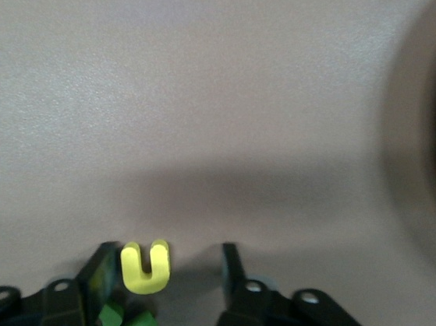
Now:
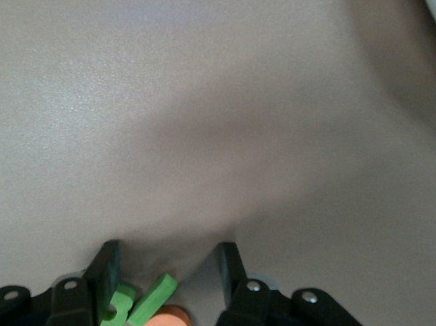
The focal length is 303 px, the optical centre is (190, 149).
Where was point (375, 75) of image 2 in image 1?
[388, 189]
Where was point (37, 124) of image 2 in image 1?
[77, 130]
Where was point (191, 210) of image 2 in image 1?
[193, 257]
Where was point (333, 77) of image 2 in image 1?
[353, 178]
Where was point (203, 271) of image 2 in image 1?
[185, 319]
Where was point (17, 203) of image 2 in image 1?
[28, 198]
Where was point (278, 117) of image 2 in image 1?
[297, 197]
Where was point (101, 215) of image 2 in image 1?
[106, 235]
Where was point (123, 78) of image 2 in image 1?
[173, 117]
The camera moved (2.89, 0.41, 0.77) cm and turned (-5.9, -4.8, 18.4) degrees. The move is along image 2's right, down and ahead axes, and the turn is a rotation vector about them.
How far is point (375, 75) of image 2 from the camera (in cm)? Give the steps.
Same point in image 1: (388, 189)
Lens distortion: small
Without the rotation = (388, 189) rotated by (5.9, 4.8, -18.4) degrees = (424, 87)
Disparity in x = 424 - 375 = 49 px
Pixels from centre = 424 - 190 = 234 px
Depth = (focal length * move right - pixels from centre * move ahead) / disparity = (303 * 2.89 - 234 * 0.77) / 49 = (875.67 - 180.18) / 49 = 695.49 / 49 = 14.2 cm
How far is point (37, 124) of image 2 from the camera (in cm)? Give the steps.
Same point in image 1: (77, 130)
Lens distortion: small
Without the rotation = (77, 130) rotated by (5.9, 4.8, -18.4) degrees = (99, 132)
Disparity in x = 99 - 37 = 62 px
Pixels from centre = 99 - 190 = -91 px
Depth = (focal length * move right - pixels from centre * move ahead) / disparity = (303 * 2.89 - (-91) * 0.77) / 62 = (875.67 - (-70.07)) / 62 = 945.74 / 62 = 15.3 cm
